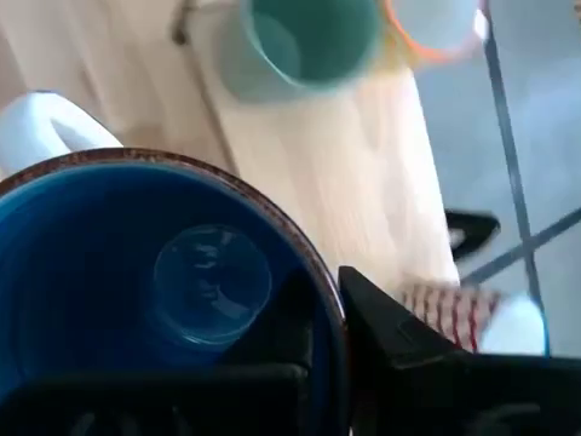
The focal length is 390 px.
I'd like the distance from the camera to point x=574, y=253. Tell me briefly.
Approximately 207.0cm.
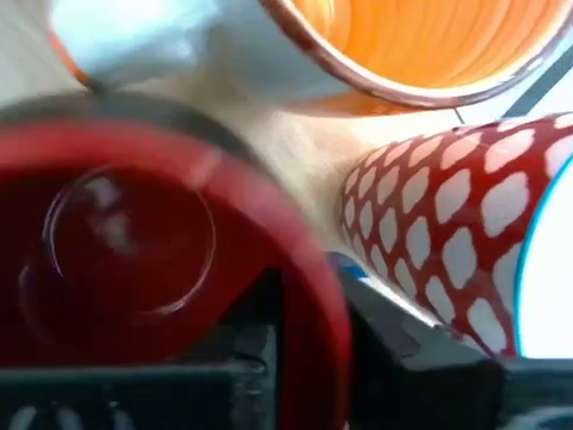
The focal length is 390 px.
I'd like the distance from the camera to the dark red mug at pixel x=99, y=252. Tell me briefly.
Approximately 14.4cm.
